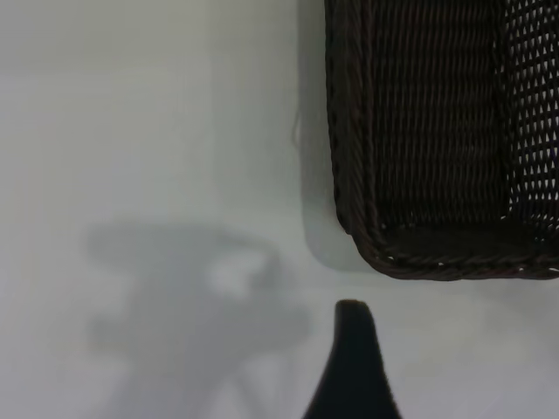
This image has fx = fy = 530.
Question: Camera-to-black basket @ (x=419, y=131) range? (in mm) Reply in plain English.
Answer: That's 431 mm.

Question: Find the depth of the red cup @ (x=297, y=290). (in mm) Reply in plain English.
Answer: I can't answer that: there isn't a red cup in the photo.

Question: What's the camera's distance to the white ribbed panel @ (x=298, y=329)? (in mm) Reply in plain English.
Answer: I can't spot any white ribbed panel.

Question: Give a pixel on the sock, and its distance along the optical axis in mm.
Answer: This photo doesn't show any sock.

